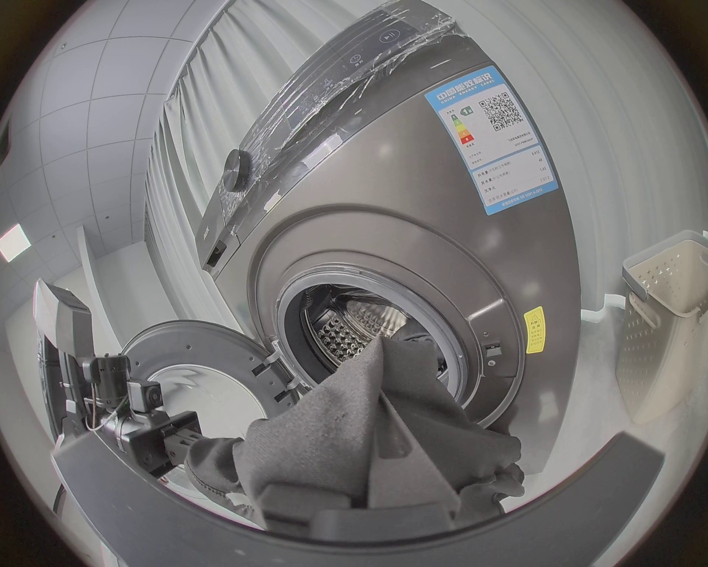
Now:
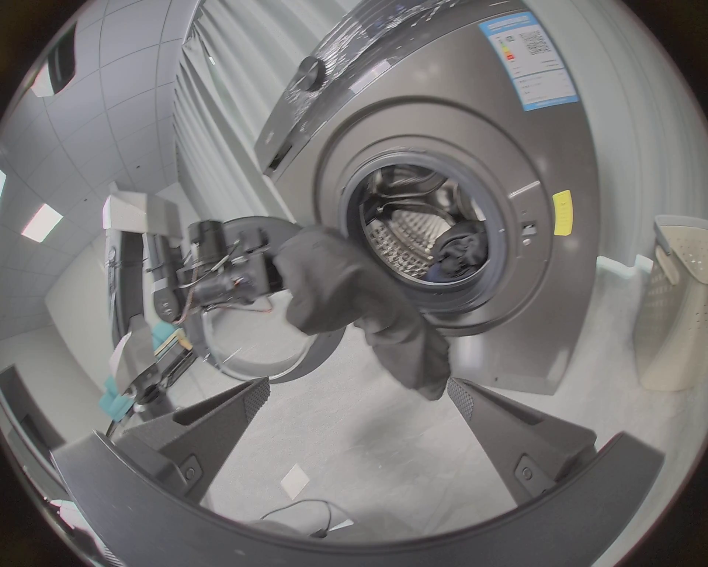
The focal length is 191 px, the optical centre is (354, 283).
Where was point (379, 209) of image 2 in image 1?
[333, 300]
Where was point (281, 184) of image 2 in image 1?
[219, 284]
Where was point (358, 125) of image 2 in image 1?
[287, 235]
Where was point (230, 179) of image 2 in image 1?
[189, 252]
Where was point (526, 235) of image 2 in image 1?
[491, 356]
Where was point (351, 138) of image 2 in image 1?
[281, 249]
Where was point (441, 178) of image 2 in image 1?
hidden
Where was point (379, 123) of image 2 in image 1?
[308, 235]
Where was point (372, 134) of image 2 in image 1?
[302, 246]
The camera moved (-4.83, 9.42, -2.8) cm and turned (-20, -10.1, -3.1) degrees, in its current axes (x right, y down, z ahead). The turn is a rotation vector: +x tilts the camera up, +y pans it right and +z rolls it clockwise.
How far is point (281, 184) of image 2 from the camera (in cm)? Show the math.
In image 1: (219, 284)
Lens distortion: too large to triangulate
Estimated depth ≈ 43.7 cm
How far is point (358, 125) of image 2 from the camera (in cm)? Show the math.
In image 1: (287, 235)
Lens distortion: too large to triangulate
Estimated depth ≈ 24.1 cm
